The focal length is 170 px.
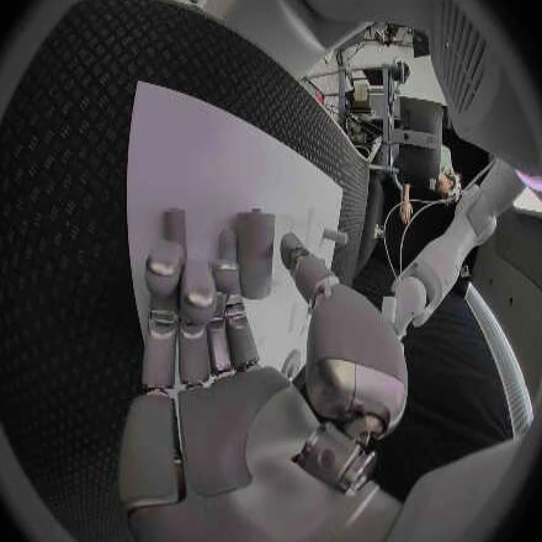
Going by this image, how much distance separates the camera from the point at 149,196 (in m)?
0.084

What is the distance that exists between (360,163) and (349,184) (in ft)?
0.453

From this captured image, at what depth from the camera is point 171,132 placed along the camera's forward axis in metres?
0.083

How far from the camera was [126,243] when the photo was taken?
8.1cm

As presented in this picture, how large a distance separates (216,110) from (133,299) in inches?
5.11

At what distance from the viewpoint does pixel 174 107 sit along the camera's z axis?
78mm

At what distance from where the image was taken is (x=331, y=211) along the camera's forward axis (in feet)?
1.026

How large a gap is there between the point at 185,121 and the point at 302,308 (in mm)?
281

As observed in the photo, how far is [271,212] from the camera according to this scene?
0.581 ft

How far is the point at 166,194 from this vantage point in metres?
0.093

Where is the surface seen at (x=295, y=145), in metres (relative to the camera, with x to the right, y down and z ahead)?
(0.031, -0.125, 0.184)

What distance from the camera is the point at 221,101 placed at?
0.335 feet

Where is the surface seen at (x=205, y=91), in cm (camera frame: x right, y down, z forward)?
(-4.8, -10.9, 9.0)

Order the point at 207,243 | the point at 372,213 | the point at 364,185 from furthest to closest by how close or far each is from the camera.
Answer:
the point at 372,213, the point at 364,185, the point at 207,243

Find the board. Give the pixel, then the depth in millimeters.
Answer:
(192,150), 98 millimeters

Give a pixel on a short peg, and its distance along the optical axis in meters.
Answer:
(331,237), 0.272 meters

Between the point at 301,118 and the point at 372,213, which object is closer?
the point at 301,118

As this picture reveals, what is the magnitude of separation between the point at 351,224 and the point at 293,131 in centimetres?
37.8

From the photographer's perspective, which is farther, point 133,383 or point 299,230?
point 299,230
